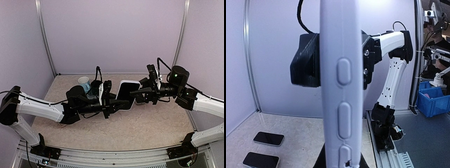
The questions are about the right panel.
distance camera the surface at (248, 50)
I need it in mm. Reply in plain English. Roughly 632 mm.
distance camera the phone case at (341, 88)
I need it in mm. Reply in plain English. Roughly 46 mm.
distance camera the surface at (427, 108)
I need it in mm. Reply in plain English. Roughly 544 mm.
